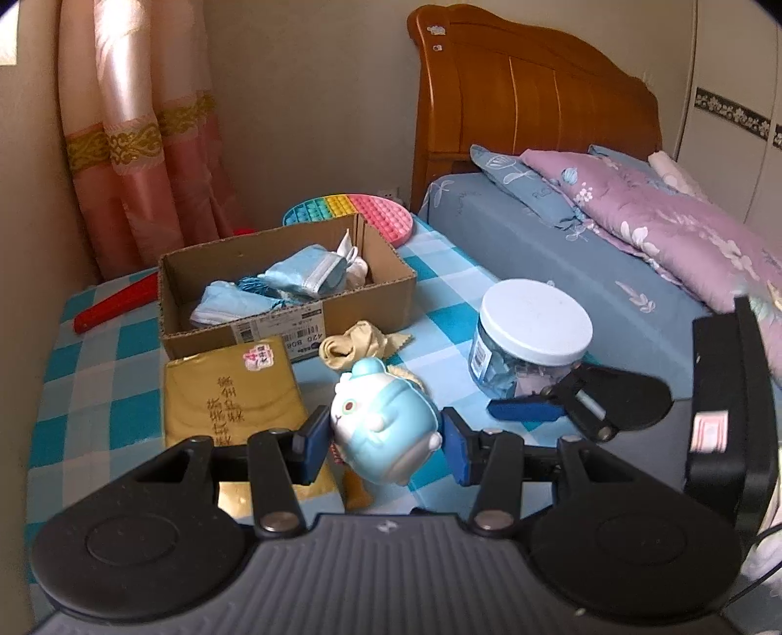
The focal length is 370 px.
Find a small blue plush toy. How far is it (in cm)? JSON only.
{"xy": [384, 422], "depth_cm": 12.5}
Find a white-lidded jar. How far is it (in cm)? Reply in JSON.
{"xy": [533, 331], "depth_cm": 26.0}
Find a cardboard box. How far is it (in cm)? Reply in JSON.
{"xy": [384, 303], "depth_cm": 32.0}
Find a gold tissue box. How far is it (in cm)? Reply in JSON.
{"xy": [232, 393], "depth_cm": 21.2}
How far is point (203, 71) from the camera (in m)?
0.65
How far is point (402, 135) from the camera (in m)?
1.15
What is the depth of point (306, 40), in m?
0.81
